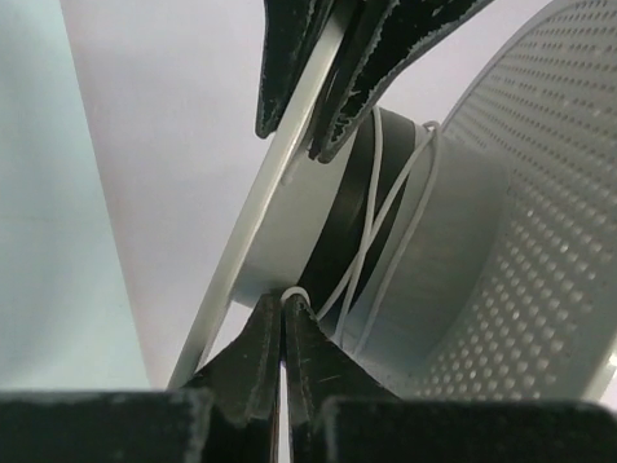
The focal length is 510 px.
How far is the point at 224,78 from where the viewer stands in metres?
0.431

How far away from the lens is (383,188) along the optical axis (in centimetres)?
15.7

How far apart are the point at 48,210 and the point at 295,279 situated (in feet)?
0.840

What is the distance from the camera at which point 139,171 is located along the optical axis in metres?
0.434

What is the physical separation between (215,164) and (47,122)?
0.440 ft

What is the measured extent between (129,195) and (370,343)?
13.19 inches

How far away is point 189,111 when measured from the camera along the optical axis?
43.3 centimetres

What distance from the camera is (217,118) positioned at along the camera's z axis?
0.433 metres

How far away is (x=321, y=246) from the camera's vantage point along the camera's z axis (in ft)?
0.508

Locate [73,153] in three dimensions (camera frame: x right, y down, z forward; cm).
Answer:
(-18.7, -6.2, 39.5)

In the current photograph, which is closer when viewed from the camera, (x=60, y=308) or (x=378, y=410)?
(x=378, y=410)

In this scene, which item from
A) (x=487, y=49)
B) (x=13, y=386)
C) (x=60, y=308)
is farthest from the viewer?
(x=487, y=49)

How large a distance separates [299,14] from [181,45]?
38.8 cm

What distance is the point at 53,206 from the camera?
34.6 centimetres

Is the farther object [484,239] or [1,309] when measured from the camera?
[1,309]

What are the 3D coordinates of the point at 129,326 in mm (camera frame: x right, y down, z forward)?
(-154, 82, 426)

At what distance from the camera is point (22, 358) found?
0.898 feet
